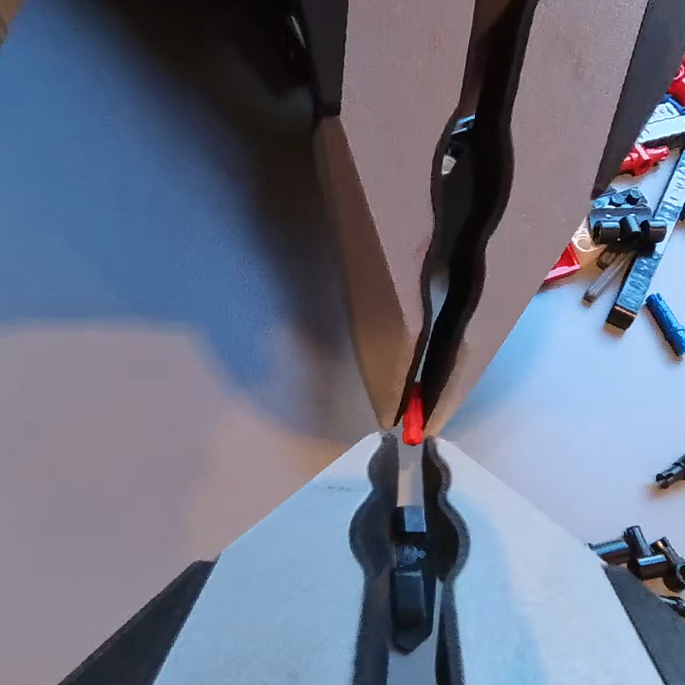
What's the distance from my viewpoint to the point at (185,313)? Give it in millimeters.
210 mm
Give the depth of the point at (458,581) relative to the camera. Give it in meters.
0.087 m
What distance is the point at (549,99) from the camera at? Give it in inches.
5.7 in
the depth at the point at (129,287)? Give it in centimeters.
21.5 cm
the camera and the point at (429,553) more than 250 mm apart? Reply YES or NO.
NO
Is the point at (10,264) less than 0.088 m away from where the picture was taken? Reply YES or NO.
NO
